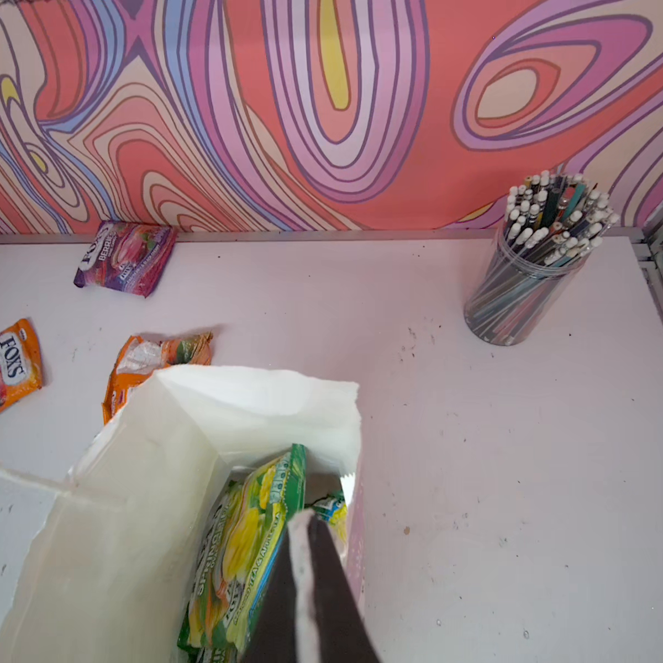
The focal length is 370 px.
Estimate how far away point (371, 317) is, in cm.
52.1
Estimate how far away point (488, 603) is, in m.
0.359
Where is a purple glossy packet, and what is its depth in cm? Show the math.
Pixel: (126, 258)
Endpoints: (86, 251), (166, 263)
Apparent size = √((166 - 86)² + (263 - 251)²) = 81 px
Real size ≈ 13.9 cm
Distance = focal length · real size / apparent size = 370 · 13.9 / 81 = 63.5 cm
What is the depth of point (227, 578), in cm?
23.4
